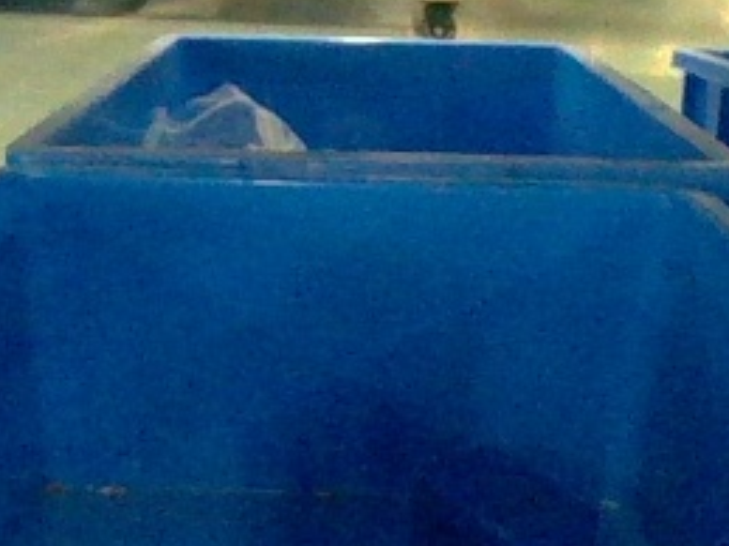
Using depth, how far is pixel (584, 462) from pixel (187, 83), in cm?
Pixel (187, 83) lies at a distance from pixel (584, 462) of about 55.8 centimetres.
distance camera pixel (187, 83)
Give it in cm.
Relative to the camera, pixel (187, 83) sits at a depth of 96.5 centimetres.
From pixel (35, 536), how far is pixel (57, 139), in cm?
The distance from pixel (35, 536) to pixel (57, 139) is 20.0 centimetres.
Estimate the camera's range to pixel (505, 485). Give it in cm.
Pixel (505, 485) has a depth from the camera of 46.9 centimetres.
